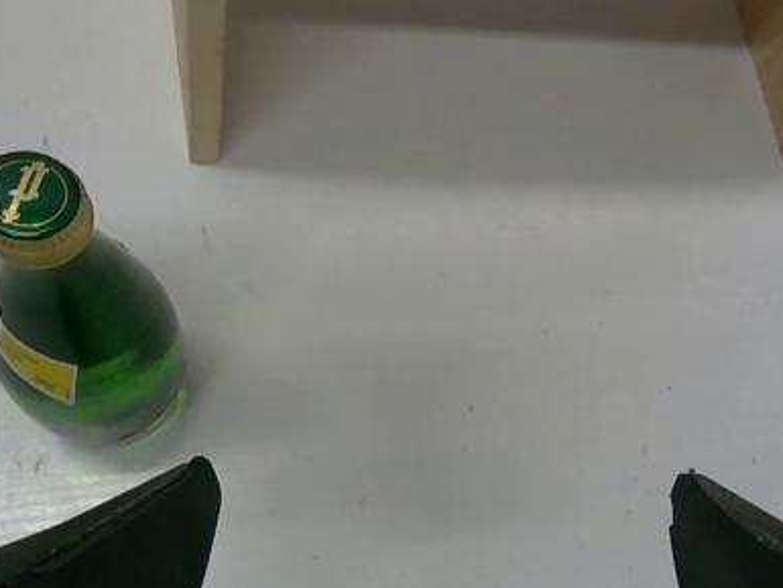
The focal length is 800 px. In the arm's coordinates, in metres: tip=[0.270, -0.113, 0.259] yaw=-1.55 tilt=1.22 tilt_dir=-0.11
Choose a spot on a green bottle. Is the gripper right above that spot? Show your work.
Green bottle: pixel (80, 324)
Going straight down, the gripper lands at: (288, 585)
Offset right in the picture: about -0.085 m
Offset up in the picture: about 0.066 m
Picture right, in the arm's axes = (cos(yaw), sin(yaw)) = (cos(-1.55), sin(-1.55)) = (0.021, -1.000)
Picture up, in the arm's axes = (-sin(yaw), cos(yaw)) = (1.000, 0.021)
Move = offset right * picture right + offset up * picture up = -0.085 * (0.021, -1.000) + 0.066 * (1.000, 0.021) = (0.064, 0.086) m
Target = tip + move = (0.270, -0.113) + (0.064, 0.086) = (0.334, -0.027) m
Length of the move = sqrt(0.064^2 + 0.086^2) = 0.107 m
Lined up (within 0.02 m)? 0.107 >= 0.02, so no
